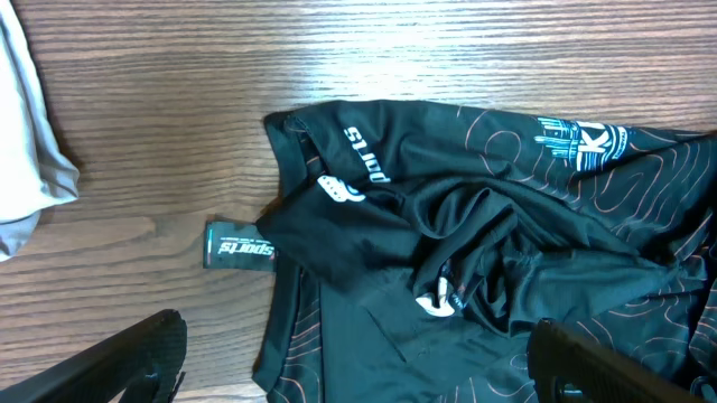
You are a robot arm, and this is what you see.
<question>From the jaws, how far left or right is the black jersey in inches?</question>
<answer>right by 2.7</answer>
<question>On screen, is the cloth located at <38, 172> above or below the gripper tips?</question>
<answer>above</answer>
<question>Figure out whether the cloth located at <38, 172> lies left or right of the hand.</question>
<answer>left</answer>
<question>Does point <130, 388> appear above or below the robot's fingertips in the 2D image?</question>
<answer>below</answer>
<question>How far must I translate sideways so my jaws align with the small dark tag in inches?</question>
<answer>left by 2.9</answer>
